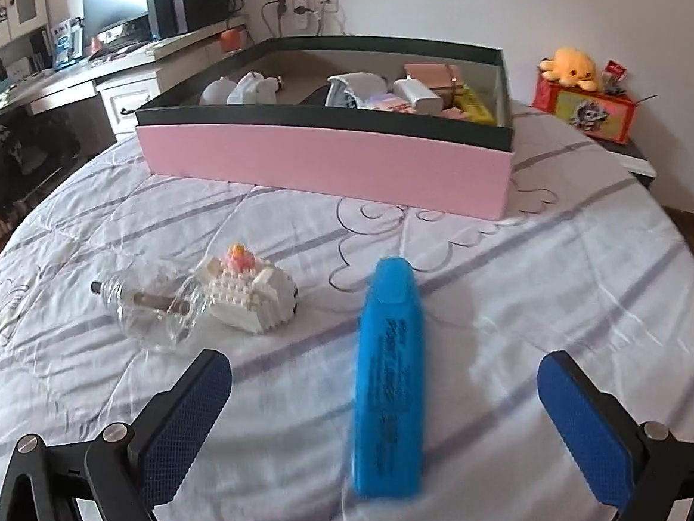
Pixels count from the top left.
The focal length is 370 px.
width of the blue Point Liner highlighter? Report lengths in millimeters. 24 mm
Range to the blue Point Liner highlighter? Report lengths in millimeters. 128 mm
